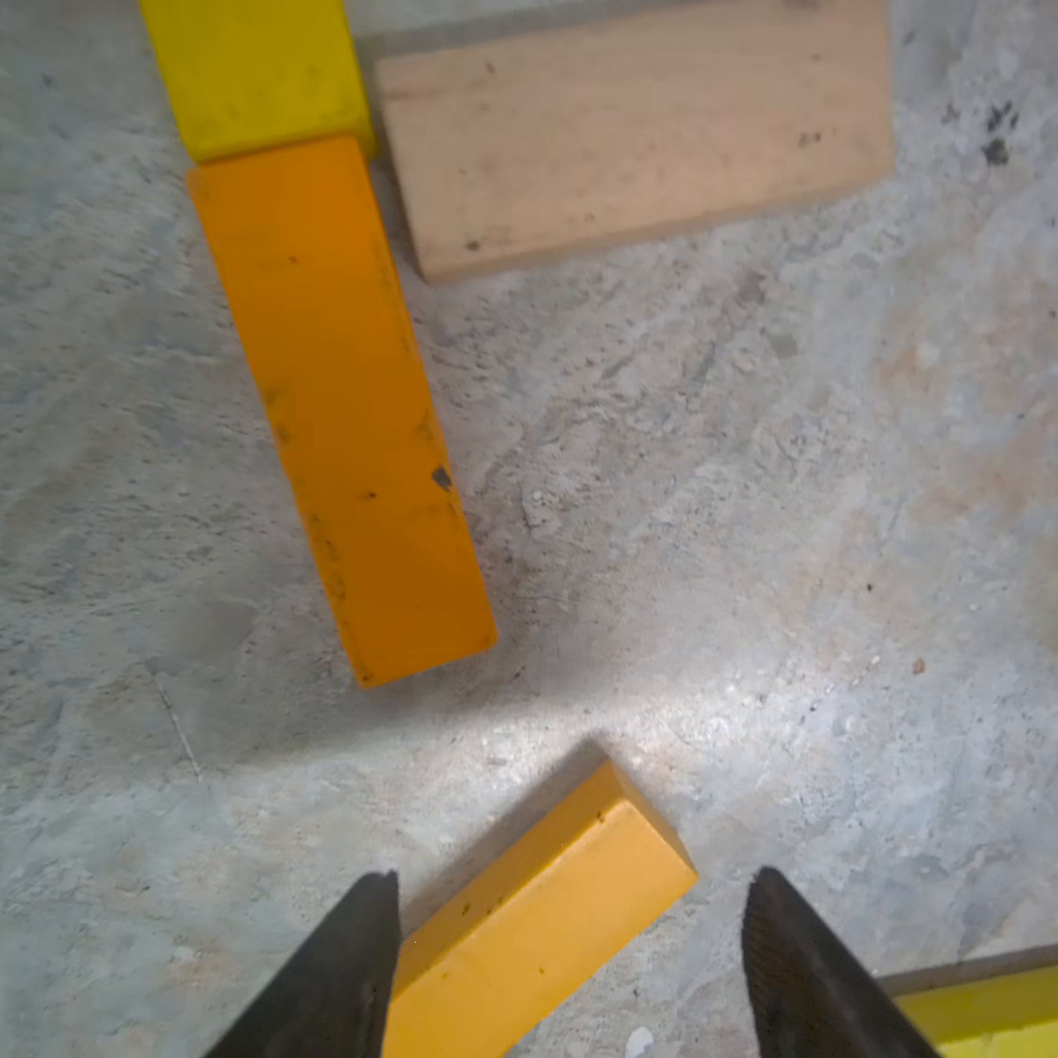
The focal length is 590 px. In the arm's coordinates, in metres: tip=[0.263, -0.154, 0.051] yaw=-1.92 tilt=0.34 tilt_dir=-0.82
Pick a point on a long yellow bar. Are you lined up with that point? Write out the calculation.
Long yellow bar: at (575, 890)
Going straight down, the gripper lands at: (544, 757)
Gap right in the image ≈ 0.006 m
Gap up in the image ≈ -0.021 m
Image right, in the arm's axes = (cos(yaw), sin(yaw)) = (cos(-1.92), sin(-1.92)) = (-0.342, -0.940)
Image up, in the arm's axes = (-sin(yaw), cos(yaw)) = (0.940, -0.342)
Move = gap right × image right + gap up × image up = 0.006 × (-0.342, -0.940) + (-0.021) × (0.940, -0.342) = (-0.022, 0.002) m
New position = tip + move = (0.263, -0.154) + (-0.022, 0.002) = (0.241, -0.152) m
Distance to move = √((-0.022)² + 0.002²) = 0.022 m
Lined up (within 0.02 m)? 0.022 ≥ 0.02, so no
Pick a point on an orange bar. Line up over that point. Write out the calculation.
Orange bar: at (287, 205)
Going straight down, the gripper lands at: (544, 757)
Gap right in the image ≈ -0.042 m
Gap up in the image ≈ 0.103 m
Image right, in the arm's axes = (cos(yaw), sin(yaw)) = (cos(-1.92), sin(-1.92)) = (-0.342, -0.940)
Image up, in the arm's axes = (-sin(yaw), cos(yaw)) = (0.940, -0.342)
Move = gap right × image right + gap up × image up = -0.042 × (-0.342, -0.940) + 0.103 × (0.940, -0.342) = (0.111, 0.004) m
New position = tip + move = (0.263, -0.154) + (0.111, 0.004) = (0.374, -0.150) m
Distance to move = √(0.111² + 0.004²) = 0.111 m
Already lined up (within 0.02 m)? 0.111 ≥ 0.02, so no
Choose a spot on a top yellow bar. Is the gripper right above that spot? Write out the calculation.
Top yellow bar: at (257, 57)
Going straight down, the gripper lands at: (544, 757)
Gap right in the image ≈ -0.044 m
Gap up in the image ≈ 0.121 m
Image right, in the arm's axes = (cos(yaw), sin(yaw)) = (cos(-1.92), sin(-1.92)) = (-0.342, -0.940)
Image up, in the arm's axes = (-sin(yaw), cos(yaw)) = (0.940, -0.342)
Move = gap right × image right + gap up × image up = -0.044 × (-0.342, -0.940) + 0.121 × (0.940, -0.342) = (0.129, 0.000) m
New position = tip + move = (0.263, -0.154) + (0.129, 0.000) = (0.392, -0.154) m
Distance to move = √(0.129² + 0.000²) = 0.129 m
Lined up (within 0.02 m)? 0.129 ≥ 0.02, so no
